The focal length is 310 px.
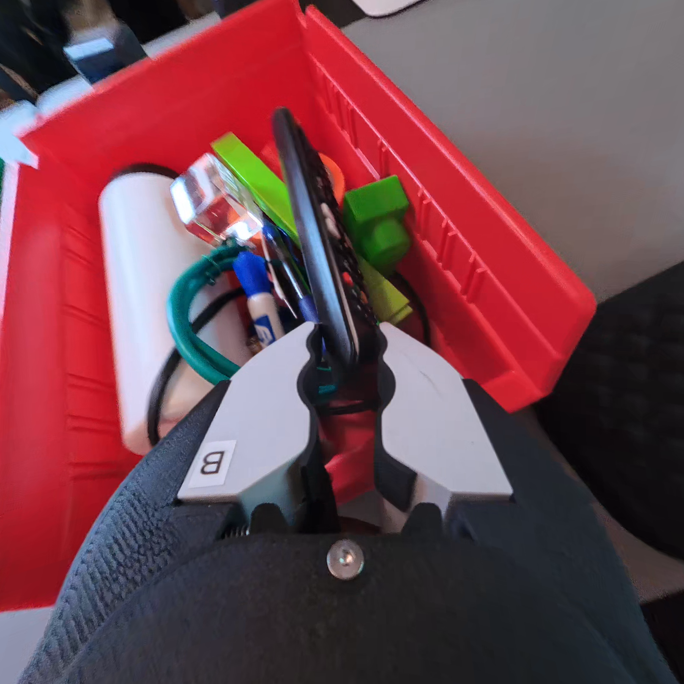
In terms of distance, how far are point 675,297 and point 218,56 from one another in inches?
12.65

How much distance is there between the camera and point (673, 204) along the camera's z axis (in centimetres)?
19.9

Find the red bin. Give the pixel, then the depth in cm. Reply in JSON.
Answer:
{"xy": [457, 221], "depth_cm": 13.4}

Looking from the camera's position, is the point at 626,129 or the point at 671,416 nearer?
the point at 671,416

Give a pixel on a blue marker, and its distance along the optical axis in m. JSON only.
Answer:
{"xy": [260, 296], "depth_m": 0.168}

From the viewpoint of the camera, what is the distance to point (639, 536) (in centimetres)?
13.6

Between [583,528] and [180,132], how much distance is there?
323 millimetres

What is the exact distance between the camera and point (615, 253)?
195 millimetres

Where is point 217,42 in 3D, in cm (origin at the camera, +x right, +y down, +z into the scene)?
(-8.4, -20.2, 21.5)

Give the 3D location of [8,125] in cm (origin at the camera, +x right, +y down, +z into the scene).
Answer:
(-49.2, -31.9, 47.4)

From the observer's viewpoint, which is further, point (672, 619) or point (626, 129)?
point (626, 129)

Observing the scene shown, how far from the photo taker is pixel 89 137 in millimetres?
230

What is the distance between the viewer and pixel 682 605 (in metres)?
0.13

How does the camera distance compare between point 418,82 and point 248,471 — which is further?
point 418,82

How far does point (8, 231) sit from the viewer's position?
0.566 feet

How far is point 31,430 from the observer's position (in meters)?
0.13

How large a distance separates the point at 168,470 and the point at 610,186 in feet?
1.00

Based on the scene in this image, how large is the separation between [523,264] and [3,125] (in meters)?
0.74

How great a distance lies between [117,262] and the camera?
189mm

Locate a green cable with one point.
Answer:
(185, 331)

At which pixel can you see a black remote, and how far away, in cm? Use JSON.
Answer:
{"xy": [320, 252], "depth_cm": 13.4}

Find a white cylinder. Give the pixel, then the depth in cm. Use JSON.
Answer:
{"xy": [138, 280], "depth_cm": 17.7}

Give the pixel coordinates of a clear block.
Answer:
(213,205)
